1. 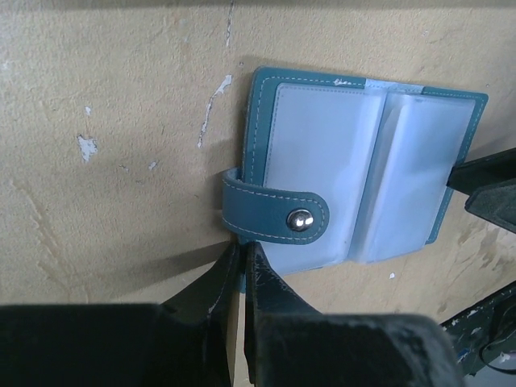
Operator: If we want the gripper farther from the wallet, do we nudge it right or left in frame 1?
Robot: left
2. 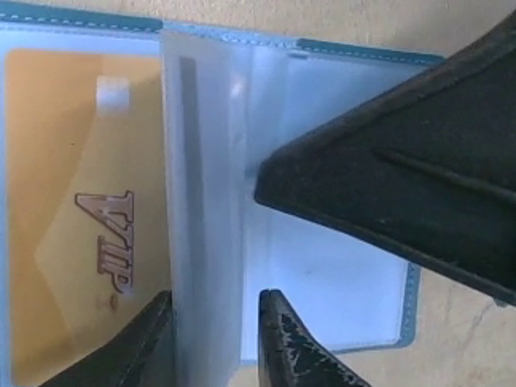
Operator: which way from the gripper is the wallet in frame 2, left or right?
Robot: left
